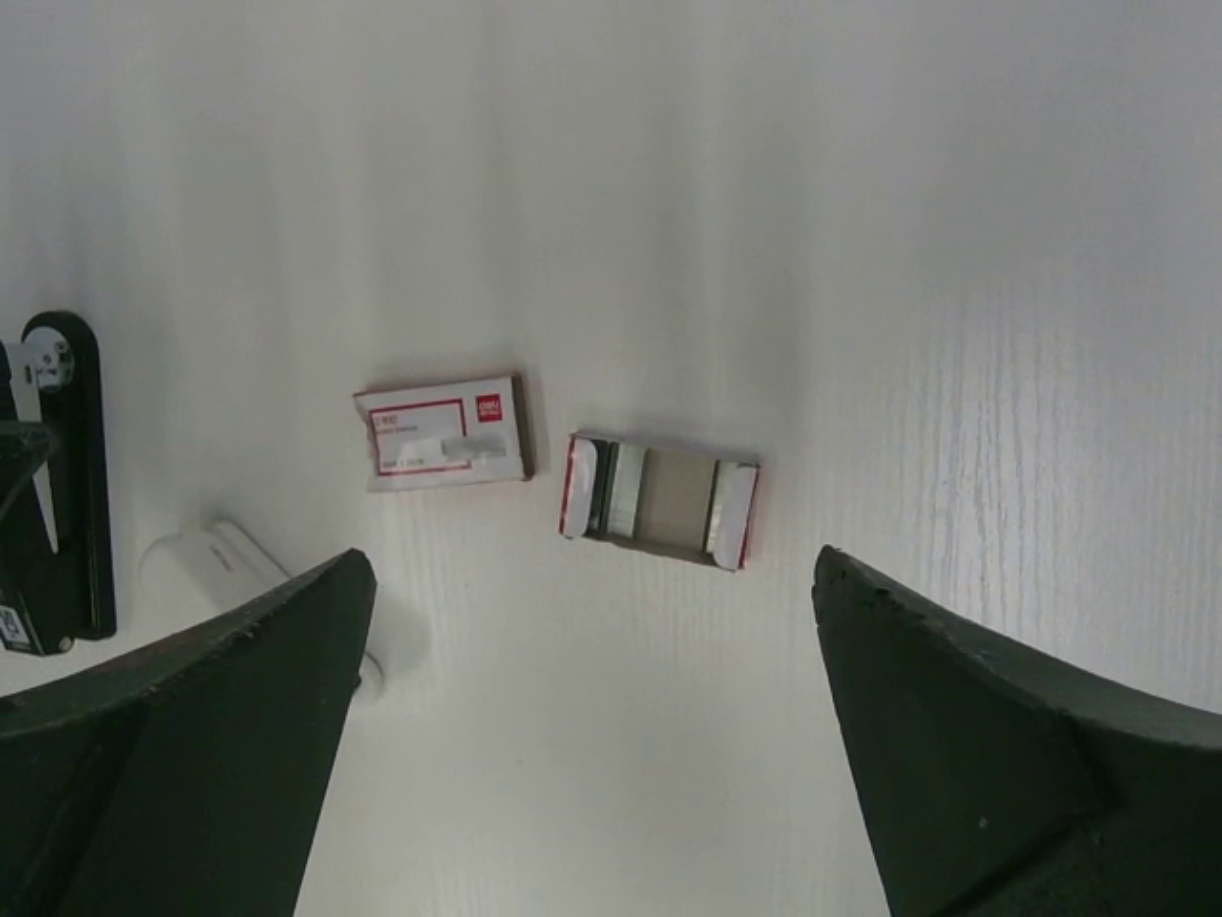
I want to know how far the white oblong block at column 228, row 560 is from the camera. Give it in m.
0.307 m.
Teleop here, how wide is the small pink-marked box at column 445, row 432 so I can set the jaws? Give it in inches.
1.5 in.
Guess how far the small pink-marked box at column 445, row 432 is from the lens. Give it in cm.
28.3 cm.
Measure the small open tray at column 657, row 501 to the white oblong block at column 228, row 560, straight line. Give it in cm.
18.0 cm.
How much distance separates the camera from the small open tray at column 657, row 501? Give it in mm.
274 mm.
